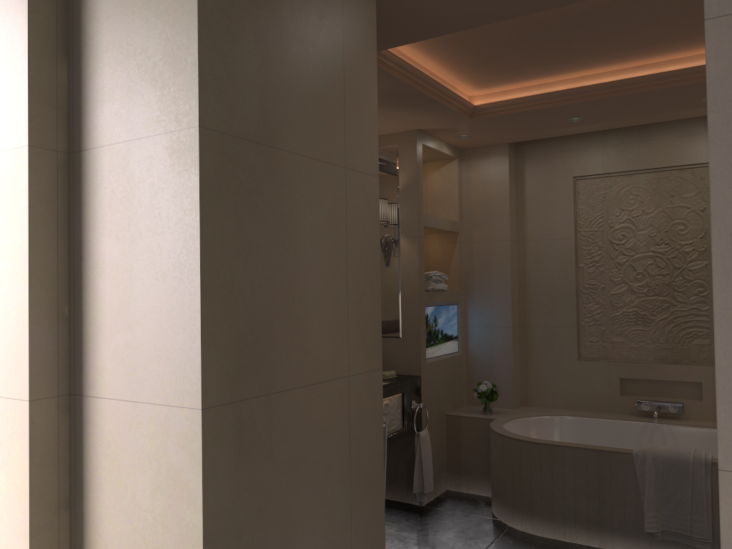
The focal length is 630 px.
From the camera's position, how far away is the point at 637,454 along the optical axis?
3.34 metres

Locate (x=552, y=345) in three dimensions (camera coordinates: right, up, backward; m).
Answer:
(1.37, -0.52, -4.65)

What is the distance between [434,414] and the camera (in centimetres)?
435

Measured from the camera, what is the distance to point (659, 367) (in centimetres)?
427

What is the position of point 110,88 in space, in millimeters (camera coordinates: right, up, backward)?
(-640, 465, -1588)

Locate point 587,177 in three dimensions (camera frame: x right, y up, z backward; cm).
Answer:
(159, 69, -455)

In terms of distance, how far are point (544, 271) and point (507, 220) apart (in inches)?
18.5

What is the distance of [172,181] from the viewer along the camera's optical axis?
147 centimetres

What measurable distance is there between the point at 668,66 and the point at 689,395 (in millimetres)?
2145

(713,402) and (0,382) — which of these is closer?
(0,382)

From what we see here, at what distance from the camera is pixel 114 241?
157 cm

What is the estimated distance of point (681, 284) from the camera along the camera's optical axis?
4234 mm

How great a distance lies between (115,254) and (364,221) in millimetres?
774

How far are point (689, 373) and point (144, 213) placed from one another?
3.85 meters

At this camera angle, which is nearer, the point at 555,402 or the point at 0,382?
the point at 0,382

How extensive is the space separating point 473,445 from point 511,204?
1765 millimetres

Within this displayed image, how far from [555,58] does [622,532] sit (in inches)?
101

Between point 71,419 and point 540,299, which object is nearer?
point 71,419

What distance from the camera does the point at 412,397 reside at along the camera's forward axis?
4.06 m

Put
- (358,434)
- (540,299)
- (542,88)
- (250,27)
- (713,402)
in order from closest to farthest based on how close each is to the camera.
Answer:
(250,27), (358,434), (542,88), (713,402), (540,299)

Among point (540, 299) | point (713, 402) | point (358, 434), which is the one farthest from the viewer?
point (540, 299)

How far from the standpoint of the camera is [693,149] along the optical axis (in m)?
4.18

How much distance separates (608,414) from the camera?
14.4 feet
